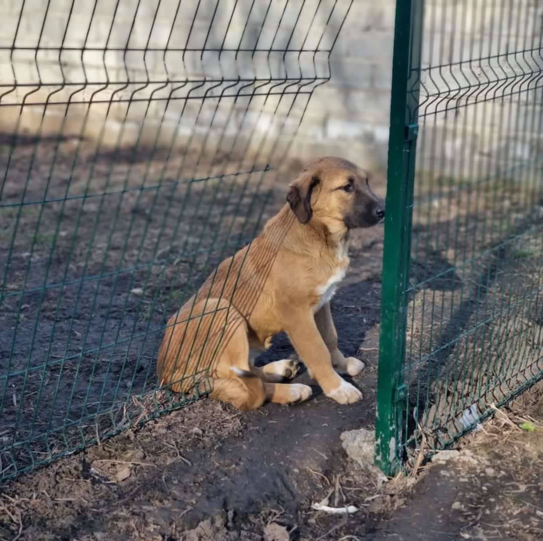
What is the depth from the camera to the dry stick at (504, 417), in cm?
408.2
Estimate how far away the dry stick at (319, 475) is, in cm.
364.1
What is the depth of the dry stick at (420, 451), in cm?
366.6
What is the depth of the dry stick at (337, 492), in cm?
353.5
